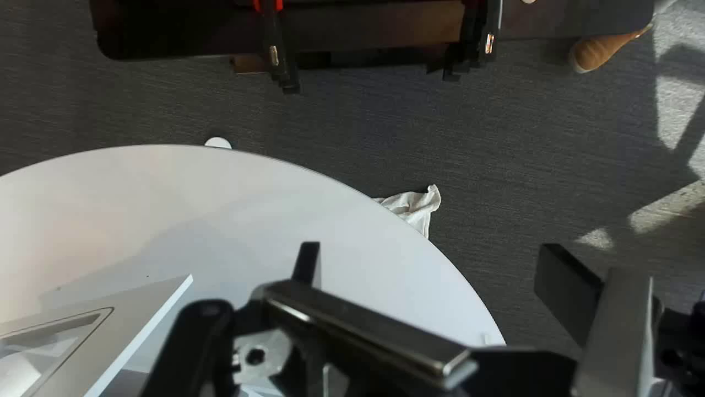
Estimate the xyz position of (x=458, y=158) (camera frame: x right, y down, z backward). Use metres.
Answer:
(0.319, -0.129, -1.244)

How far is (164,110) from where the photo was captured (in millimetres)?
1191

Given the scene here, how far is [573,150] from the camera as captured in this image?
1.250 metres

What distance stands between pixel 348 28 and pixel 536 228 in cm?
108.5

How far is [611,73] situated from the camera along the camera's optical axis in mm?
1204

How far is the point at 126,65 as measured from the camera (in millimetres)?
1164

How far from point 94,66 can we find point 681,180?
71.40 inches

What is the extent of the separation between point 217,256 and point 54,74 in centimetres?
104.4

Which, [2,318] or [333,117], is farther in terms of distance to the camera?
[333,117]

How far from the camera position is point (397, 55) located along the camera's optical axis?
1136mm

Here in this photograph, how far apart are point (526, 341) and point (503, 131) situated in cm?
72.4

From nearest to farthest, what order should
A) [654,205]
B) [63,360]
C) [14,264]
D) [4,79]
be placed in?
[63,360], [14,264], [4,79], [654,205]

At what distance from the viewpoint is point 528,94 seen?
1210 millimetres

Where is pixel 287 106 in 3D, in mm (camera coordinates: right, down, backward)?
(-200, -277, -1197)

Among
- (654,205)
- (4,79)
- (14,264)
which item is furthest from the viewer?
(654,205)

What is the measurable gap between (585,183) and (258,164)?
3.776 feet

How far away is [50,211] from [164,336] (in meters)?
0.205

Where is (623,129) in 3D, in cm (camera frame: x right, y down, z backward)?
(82.5, -21.6, -124.1)

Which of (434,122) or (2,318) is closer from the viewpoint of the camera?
(2,318)

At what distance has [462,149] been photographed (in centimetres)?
123.9

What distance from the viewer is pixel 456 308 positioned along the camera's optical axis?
54.8cm

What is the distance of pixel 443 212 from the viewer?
4.198 feet
